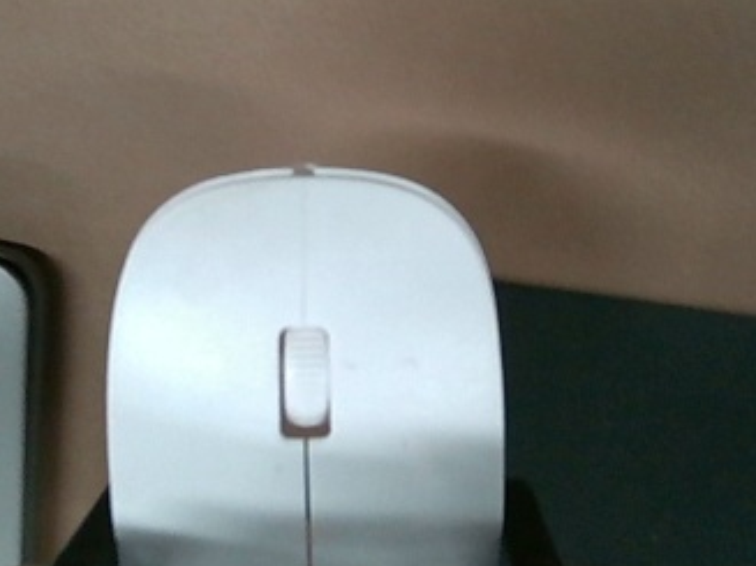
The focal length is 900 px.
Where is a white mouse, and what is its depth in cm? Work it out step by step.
Location: (304, 410)
Edge pixels: (109, 463), (502, 463)
Apparent size = 502 - 109 = 393 px
Real size: about 5.5 cm
Distance = focal length * real size / apparent size = 900 * 5.5 / 393 = 12.6 cm
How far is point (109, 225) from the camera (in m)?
0.208
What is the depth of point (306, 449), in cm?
12.4
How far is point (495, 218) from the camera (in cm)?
19.6
